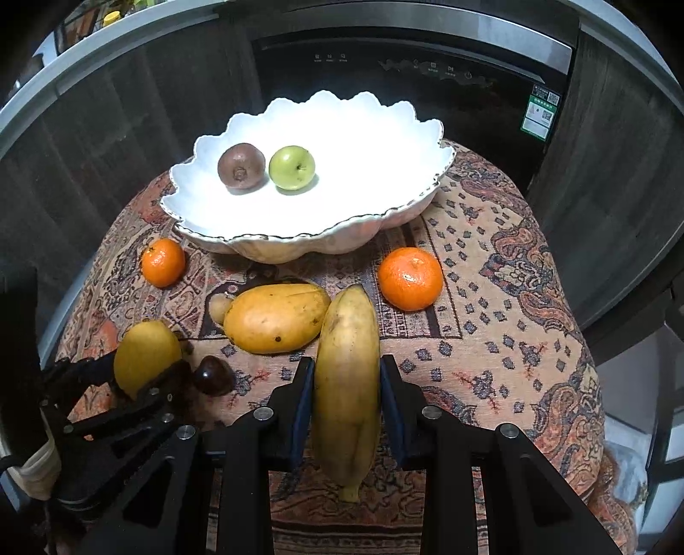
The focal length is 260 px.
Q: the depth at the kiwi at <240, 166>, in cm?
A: 23.9 cm
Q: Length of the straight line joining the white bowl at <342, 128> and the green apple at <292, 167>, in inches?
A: 4.8 in
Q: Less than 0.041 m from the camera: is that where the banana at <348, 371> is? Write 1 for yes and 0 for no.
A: 0
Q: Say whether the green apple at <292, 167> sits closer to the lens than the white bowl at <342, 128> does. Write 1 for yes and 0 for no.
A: 1
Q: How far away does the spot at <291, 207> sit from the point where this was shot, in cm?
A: 25.2 cm
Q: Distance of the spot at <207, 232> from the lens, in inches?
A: 8.5 in
